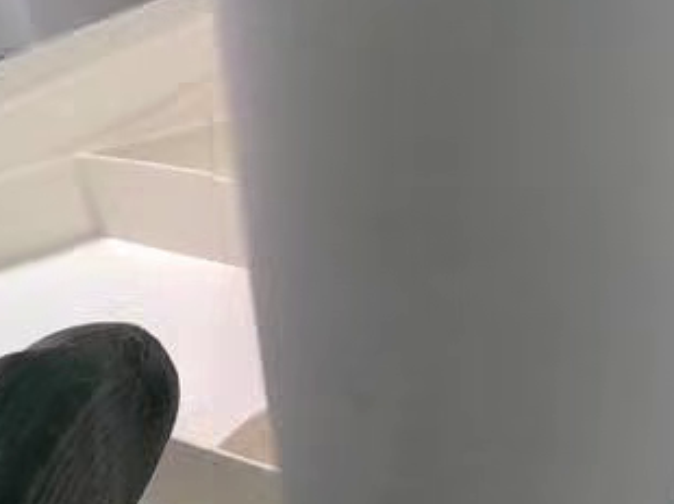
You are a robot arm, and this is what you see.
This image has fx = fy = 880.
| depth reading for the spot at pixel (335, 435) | 6.3 cm |
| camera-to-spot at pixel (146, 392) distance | 8.7 cm |
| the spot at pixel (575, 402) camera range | 5.8 cm |
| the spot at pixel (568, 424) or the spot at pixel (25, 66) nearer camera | the spot at pixel (568, 424) |
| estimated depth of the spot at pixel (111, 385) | 8.0 cm |
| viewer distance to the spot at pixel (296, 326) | 6.2 cm |
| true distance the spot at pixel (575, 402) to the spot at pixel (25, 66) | 35.7 cm |
